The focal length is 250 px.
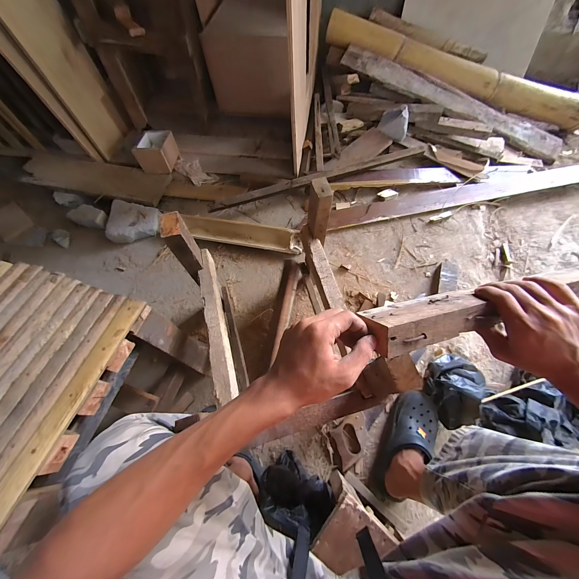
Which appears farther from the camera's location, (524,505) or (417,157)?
(417,157)

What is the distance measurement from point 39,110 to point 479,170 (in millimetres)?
1927

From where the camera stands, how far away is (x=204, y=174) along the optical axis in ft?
3.722

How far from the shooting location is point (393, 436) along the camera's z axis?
64.9 cm

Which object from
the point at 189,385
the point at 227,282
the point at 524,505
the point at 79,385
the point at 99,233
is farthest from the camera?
the point at 99,233

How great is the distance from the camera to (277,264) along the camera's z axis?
0.931m

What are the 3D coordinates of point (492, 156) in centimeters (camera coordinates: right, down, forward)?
(84.8, -55.5, 102.3)

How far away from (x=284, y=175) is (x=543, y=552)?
3.896 feet

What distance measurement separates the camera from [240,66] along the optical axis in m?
1.060

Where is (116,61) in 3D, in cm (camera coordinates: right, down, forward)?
(-71.6, -94.1, 101.2)

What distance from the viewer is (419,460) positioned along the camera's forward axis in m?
0.574

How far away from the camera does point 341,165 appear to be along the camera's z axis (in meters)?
1.071

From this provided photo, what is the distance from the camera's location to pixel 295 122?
2.864 feet

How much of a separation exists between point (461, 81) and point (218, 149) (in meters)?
1.170

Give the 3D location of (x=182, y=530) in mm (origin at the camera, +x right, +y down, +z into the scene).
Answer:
(-122, 275, 280)

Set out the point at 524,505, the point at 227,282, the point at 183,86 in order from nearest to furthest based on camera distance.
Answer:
the point at 524,505, the point at 227,282, the point at 183,86

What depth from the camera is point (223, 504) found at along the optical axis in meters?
0.339

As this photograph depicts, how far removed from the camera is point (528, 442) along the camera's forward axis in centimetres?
41.4

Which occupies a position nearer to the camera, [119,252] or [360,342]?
[360,342]

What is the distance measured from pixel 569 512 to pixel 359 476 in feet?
1.578

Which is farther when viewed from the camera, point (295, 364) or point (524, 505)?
point (524, 505)

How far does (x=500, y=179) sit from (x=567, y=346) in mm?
1092
